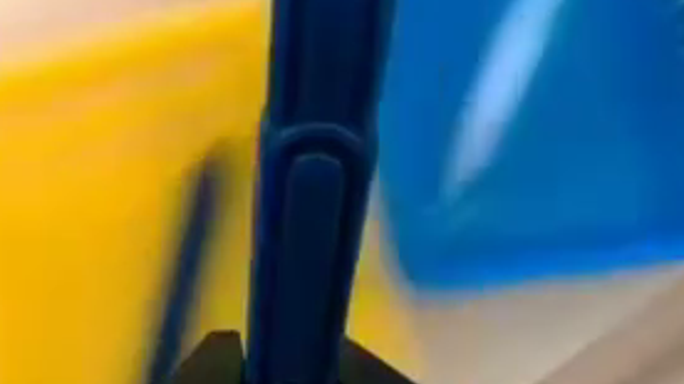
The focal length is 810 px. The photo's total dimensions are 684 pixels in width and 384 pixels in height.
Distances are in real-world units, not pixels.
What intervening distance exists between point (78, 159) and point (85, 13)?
0.065 m

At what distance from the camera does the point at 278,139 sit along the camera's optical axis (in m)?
0.070

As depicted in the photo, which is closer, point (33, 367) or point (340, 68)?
point (340, 68)

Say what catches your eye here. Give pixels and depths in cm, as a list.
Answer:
- blue razor (303, 157): 7.0 cm
- yellow tray (3, 281): 18.6 cm

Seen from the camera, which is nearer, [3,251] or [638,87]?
[3,251]

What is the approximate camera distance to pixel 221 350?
98 millimetres

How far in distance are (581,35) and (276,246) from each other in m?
0.192

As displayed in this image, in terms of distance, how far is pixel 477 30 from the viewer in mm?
243

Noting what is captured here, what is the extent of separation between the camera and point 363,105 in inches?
2.75

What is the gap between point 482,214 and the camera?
0.230 metres

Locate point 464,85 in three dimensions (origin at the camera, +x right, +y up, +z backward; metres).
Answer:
(0.033, 0.030, -0.238)

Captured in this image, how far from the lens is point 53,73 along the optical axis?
0.583 ft

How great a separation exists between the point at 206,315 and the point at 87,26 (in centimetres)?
10.1

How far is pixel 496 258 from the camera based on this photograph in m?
0.178

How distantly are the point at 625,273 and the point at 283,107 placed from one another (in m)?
0.185

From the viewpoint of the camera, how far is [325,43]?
2.65 inches

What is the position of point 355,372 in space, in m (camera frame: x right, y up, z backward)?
(0.001, -0.020, -0.091)

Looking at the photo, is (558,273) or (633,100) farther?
(633,100)
